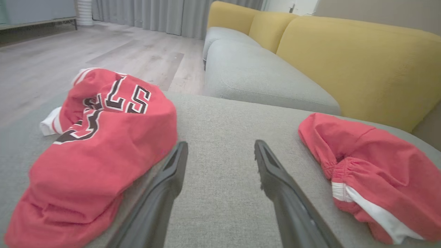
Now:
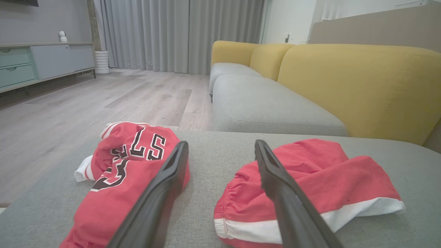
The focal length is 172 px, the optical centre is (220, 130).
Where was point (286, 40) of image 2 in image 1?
[291, 10]
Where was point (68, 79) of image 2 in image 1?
[45, 28]
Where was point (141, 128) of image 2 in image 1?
[121, 77]
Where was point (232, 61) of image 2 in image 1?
[230, 27]
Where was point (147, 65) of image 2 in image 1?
[136, 21]
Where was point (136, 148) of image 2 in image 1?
[113, 98]
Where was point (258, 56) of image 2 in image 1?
[259, 24]
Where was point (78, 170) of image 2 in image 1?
[44, 122]
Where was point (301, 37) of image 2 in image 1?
[307, 9]
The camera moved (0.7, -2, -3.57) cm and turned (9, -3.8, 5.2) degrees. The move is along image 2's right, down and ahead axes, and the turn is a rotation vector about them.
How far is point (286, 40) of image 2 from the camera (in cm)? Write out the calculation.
Same point in image 1: (291, 10)
Lens distortion: small
With the camera's turn undone = (291, 10) rotated by (-9, 3.8, -5.2) degrees = (288, 38)
Disparity in x = 288 - 286 = 2 px, too small to triangulate
Depth ~ 223.5 cm
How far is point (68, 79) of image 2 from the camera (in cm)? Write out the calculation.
Same point in image 1: (45, 28)
Lens distortion: too large to triangulate
Depth ~ 239.1 cm
